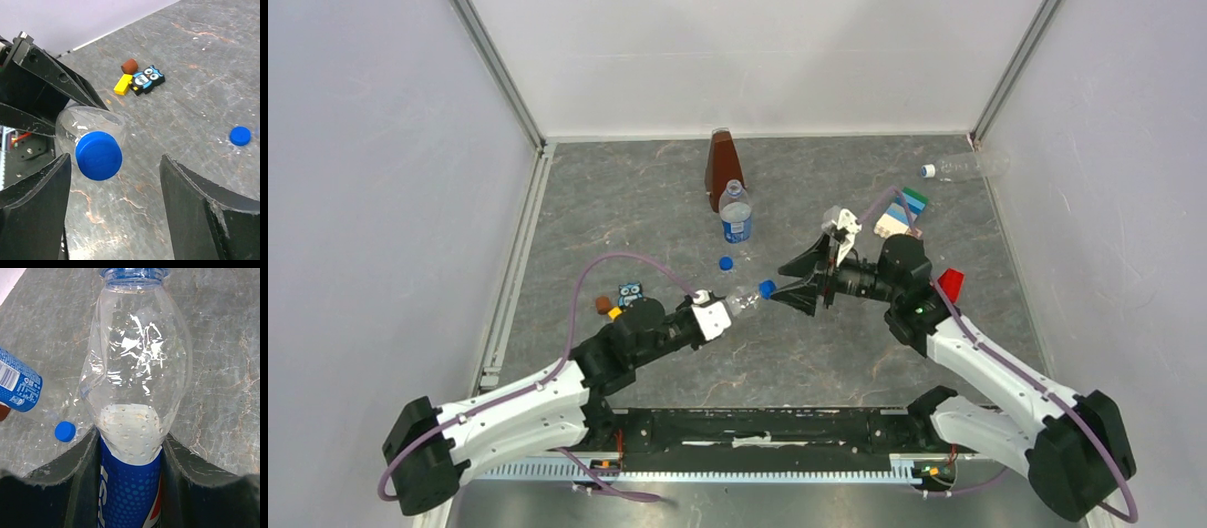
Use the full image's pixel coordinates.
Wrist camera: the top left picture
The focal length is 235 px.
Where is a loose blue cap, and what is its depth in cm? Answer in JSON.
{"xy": [240, 135], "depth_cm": 36.2}
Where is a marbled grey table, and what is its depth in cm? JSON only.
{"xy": [193, 81], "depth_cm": 47.0}
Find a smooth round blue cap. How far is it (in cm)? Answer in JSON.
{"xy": [98, 155], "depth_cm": 14.9}
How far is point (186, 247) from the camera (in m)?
0.091
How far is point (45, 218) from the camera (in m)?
0.093
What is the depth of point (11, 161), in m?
0.499
